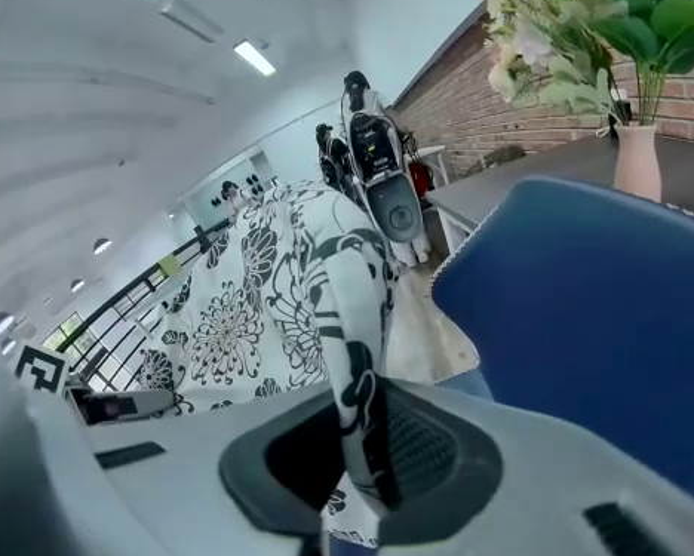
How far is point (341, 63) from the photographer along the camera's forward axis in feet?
10.50

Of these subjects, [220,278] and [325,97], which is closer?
[220,278]

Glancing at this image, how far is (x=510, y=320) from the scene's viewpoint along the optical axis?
9.23 inches

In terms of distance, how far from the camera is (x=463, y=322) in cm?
34.4

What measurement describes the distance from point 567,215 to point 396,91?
9.890 ft

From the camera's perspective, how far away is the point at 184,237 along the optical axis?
5.58m

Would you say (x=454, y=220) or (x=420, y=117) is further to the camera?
(x=420, y=117)

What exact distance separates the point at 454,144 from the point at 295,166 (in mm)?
3387

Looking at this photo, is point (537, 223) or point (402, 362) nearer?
point (537, 223)

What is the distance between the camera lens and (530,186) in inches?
6.64

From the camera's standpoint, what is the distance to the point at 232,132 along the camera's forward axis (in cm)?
389.4

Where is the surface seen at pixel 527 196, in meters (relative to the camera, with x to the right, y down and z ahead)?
(0.179, -0.081, 0.175)

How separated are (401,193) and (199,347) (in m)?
1.35

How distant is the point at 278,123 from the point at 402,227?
13.348 feet

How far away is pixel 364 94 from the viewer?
1.12m

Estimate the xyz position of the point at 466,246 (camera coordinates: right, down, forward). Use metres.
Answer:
(0.165, -0.043, 0.282)

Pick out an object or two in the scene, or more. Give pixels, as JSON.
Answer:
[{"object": "cushion", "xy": [279, 304]}]

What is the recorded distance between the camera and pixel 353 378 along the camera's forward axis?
87 millimetres
